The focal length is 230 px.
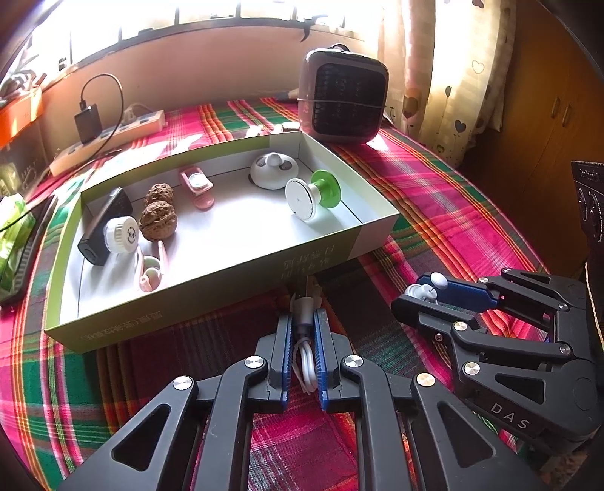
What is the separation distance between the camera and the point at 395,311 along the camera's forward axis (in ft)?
0.429

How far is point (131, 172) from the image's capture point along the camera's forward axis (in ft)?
0.532

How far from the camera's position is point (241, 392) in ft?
0.204

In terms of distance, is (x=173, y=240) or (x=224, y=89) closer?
(x=173, y=240)

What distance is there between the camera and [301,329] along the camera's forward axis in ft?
0.358

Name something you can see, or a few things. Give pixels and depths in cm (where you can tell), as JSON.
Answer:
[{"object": "white pod", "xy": [273, 170], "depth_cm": 19.7}, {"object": "fan", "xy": [342, 100], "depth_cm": 23.7}, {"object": "box", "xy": [211, 291], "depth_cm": 11.2}, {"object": "green spool", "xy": [312, 195], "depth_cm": 15.7}, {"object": "white cable", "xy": [305, 363]}, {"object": "pink clip", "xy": [196, 187], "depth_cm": 16.5}]

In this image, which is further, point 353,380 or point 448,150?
point 448,150

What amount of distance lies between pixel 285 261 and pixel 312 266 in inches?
0.89

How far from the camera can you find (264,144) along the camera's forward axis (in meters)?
0.212

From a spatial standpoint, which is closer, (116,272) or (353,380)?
(353,380)

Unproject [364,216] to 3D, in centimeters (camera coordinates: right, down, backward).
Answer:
(5.0, -3.2, -18.0)

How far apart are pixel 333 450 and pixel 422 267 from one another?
145 mm

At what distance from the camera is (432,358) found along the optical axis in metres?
0.121

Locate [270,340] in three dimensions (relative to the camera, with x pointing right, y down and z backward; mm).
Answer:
(-13, 36, -93)

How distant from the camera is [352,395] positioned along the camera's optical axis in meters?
0.065

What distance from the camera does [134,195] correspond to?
177 mm

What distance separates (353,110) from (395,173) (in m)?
0.097

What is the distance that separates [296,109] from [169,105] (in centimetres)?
30.0
